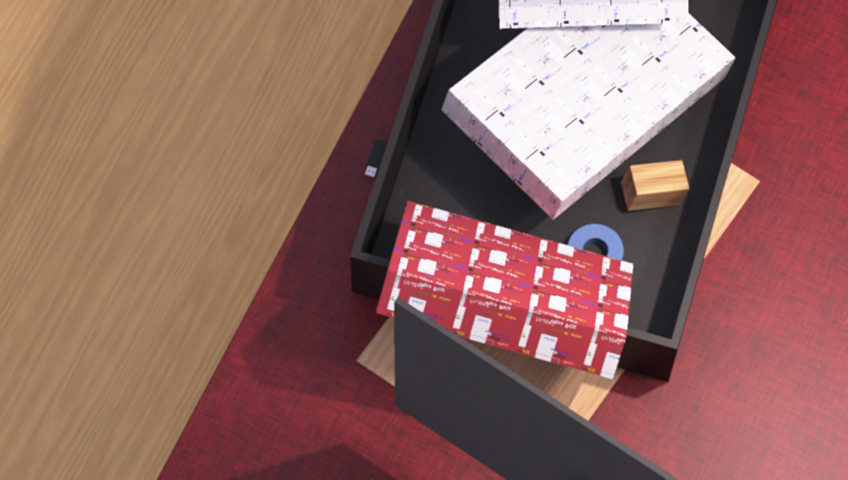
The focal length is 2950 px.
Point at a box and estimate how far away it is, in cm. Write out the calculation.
Position in the image: (511, 289)
Endpoints: (392, 256), (626, 322)
Span in the image = sqrt((626 - 392)^2 + (322 - 256)^2) = 243 px
Physical span: about 28.1 cm
Depth = focal length * physical span / span in the image = 2950 * 28.1 / 243 = 341.1 cm
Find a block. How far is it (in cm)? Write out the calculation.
Position in the image: (654, 185)
Endpoints: (622, 188), (687, 181)
Span in the image = sqrt((687 - 622)^2 + (188 - 181)^2) = 65 px
Physical span: about 7.9 cm
Depth = focal length * physical span / span in the image = 2950 * 7.9 / 65 = 358.5 cm
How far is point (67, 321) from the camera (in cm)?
439.4
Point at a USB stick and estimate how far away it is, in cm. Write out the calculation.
Position in the image: (375, 157)
Endpoints: (369, 176), (381, 140)
Span in the image = sqrt((381 - 369)^2 + (176 - 140)^2) = 38 px
Physical span: about 4.9 cm
Depth = focal length * physical span / span in the image = 2950 * 4.9 / 38 = 380.4 cm
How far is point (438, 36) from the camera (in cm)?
366.0
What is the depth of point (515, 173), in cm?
352.7
